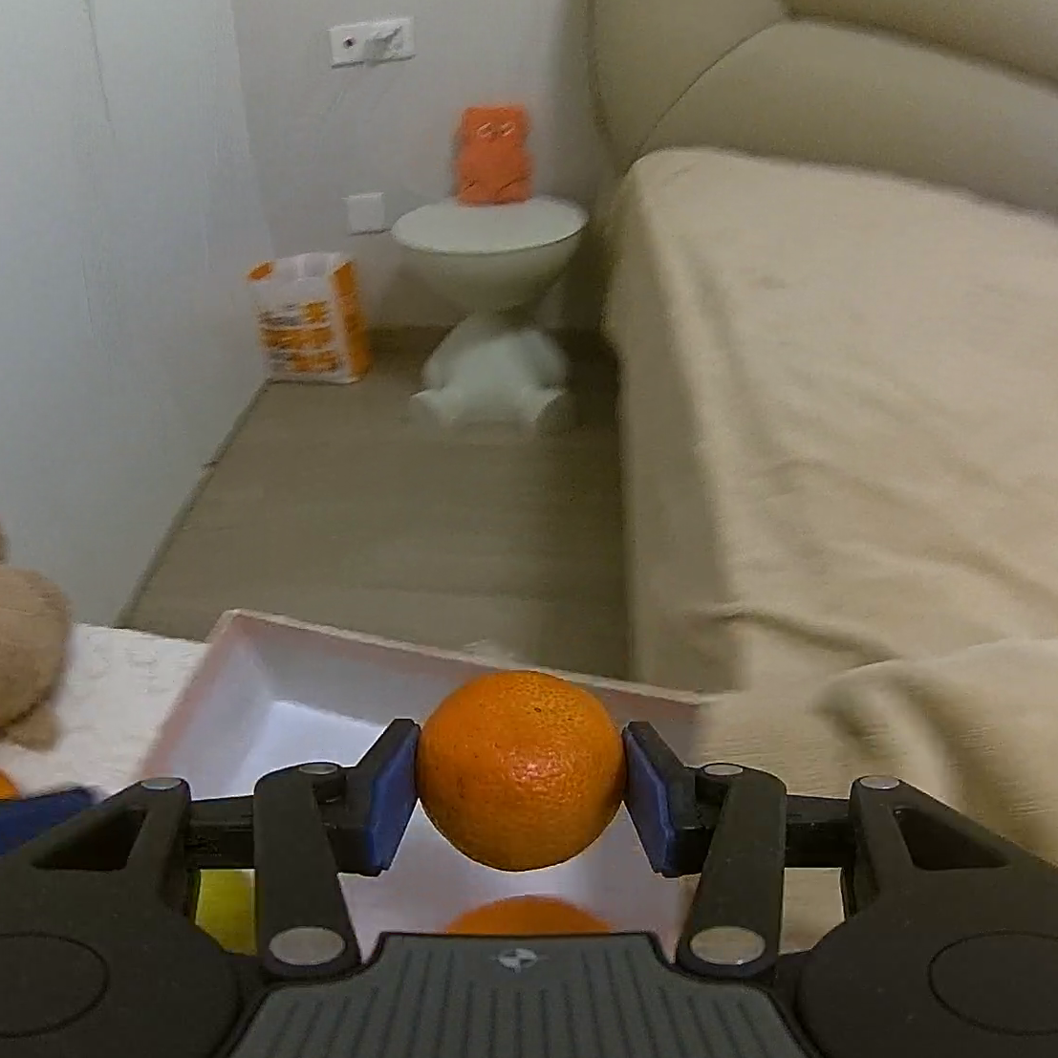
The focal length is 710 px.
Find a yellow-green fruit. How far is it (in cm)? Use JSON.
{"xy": [224, 898], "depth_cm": 21.5}
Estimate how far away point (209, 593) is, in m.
1.12
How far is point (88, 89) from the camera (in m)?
0.75
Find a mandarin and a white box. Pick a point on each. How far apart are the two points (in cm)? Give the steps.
Mandarin: at (518, 765), depth ≈ 11.8 cm
White box: at (281, 679), depth ≈ 30.5 cm
Offset across the image ≈ 10.7 cm
Depth offset = 30.5 − 11.8 = 18.7 cm
Total distance = √(offset across the image² + depth offset²) = √(10.7² + 18.7²) = 21.5 cm
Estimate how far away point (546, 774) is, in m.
0.12
